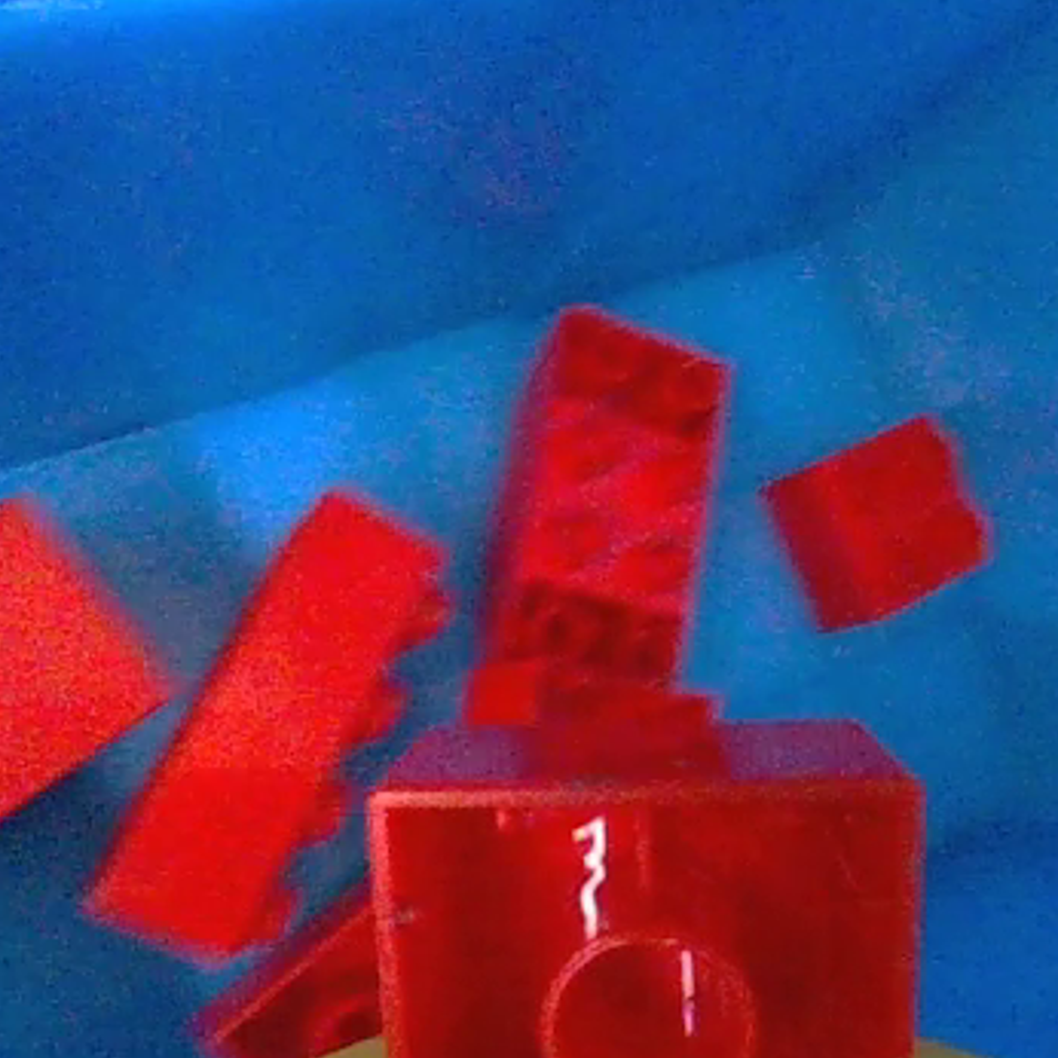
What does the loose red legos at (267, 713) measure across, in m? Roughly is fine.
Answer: 0.02 m
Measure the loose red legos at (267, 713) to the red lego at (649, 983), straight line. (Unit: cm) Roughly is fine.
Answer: 11 cm
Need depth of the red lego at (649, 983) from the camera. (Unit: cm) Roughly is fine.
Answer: 6 cm
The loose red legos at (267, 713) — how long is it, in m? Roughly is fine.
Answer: 0.06 m
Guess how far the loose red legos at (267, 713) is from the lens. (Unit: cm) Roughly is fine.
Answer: 16 cm
